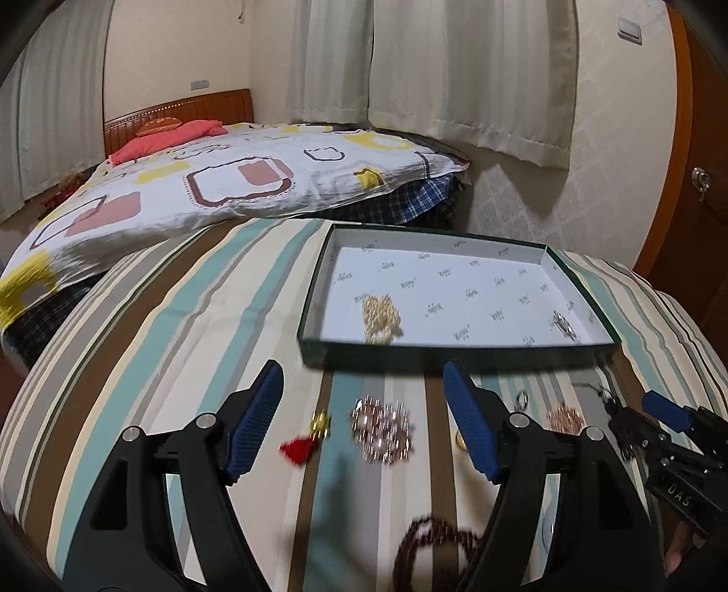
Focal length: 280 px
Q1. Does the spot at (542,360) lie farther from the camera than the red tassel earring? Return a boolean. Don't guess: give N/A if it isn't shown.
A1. True

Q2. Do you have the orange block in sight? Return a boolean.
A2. False

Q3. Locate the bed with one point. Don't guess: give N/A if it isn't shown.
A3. (205,182)

